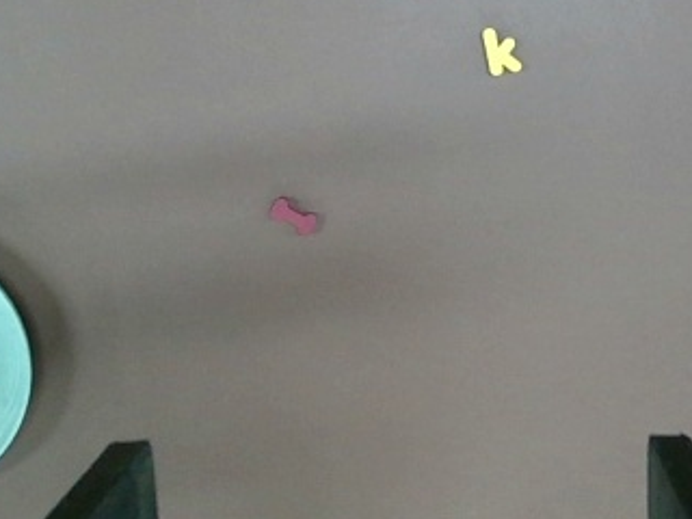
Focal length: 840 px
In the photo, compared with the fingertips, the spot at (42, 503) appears lower.
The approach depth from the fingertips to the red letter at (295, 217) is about 43.3 centimetres.
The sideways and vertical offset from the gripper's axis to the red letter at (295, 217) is 10.1 centimetres to the left and 4.1 centimetres down.
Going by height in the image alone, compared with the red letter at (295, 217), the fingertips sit lower.
